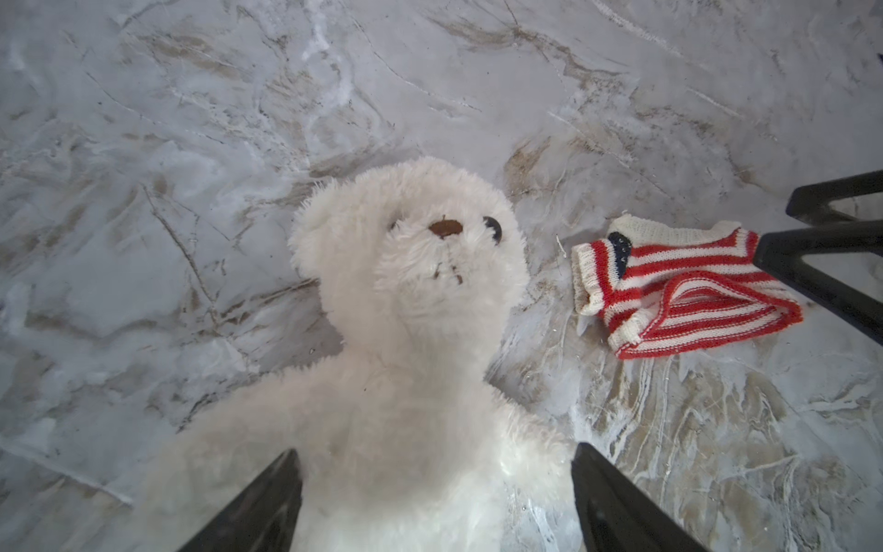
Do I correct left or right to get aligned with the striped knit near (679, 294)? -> Right.
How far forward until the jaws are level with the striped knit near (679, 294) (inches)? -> 6.2 in.
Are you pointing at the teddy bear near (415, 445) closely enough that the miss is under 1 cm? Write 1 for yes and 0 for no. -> 0
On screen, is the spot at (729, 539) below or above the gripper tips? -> Below.
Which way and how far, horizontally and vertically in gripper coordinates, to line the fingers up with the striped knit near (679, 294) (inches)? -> 7.8 in to the right / 1.0 in down.
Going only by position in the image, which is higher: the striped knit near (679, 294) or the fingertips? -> The striped knit near (679, 294).
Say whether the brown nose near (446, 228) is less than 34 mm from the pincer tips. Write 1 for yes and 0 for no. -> 0
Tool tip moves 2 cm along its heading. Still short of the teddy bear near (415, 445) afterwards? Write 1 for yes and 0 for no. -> 1
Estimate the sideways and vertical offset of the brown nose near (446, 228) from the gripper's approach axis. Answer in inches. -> 0.2 in to the right / 2.0 in up.
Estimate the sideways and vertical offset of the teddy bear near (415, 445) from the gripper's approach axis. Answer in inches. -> 0.3 in to the left / 1.1 in down.
